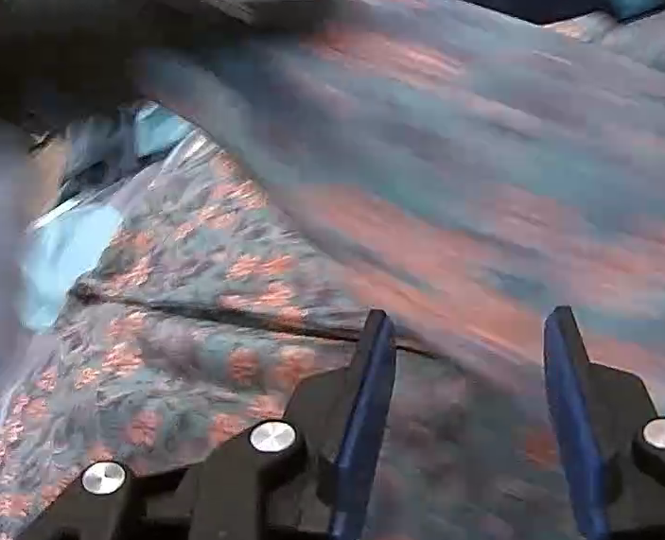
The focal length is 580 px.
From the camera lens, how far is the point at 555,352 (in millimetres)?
104

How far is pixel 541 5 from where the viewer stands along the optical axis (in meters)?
0.31

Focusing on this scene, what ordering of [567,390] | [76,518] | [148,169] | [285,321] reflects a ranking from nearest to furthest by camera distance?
[76,518]
[567,390]
[285,321]
[148,169]

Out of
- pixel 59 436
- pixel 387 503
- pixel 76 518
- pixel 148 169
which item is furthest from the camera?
pixel 148 169

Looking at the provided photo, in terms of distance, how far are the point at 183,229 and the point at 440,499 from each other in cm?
28.7

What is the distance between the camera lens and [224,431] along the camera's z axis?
223mm

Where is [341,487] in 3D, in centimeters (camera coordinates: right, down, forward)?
(0.0, 3.1, 7.9)

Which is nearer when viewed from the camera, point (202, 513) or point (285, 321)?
point (202, 513)

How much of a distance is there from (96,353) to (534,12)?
1.129 ft

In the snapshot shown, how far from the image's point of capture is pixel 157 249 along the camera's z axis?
0.40 meters

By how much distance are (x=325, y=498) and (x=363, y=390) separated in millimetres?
26

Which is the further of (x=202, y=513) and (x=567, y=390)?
(x=567, y=390)

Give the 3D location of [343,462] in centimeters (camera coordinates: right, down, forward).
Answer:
(0.1, 2.8, 8.2)

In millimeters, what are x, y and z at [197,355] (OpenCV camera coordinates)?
(-68, 43, 283)

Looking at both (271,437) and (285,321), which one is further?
(285,321)

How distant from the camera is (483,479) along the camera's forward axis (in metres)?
0.17

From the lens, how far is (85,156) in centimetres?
100.1

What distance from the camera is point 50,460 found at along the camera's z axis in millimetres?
293

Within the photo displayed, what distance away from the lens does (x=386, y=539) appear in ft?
0.55

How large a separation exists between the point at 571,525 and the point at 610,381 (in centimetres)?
8.1

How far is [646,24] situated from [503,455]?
0.29 meters

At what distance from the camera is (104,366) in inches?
12.79

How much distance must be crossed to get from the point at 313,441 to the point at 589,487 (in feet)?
0.14
